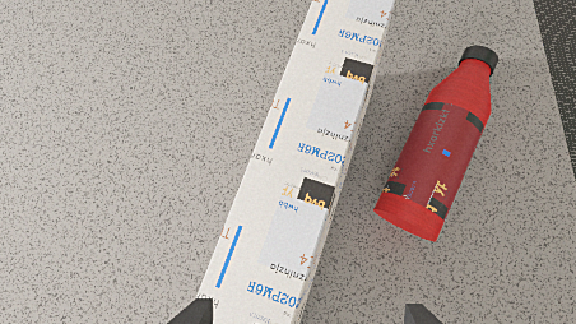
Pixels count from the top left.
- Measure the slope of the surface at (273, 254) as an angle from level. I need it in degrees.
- 0 degrees.
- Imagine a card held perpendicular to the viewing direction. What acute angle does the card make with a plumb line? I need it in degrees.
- 75 degrees.
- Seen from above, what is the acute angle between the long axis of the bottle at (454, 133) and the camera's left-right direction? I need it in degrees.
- 61 degrees.
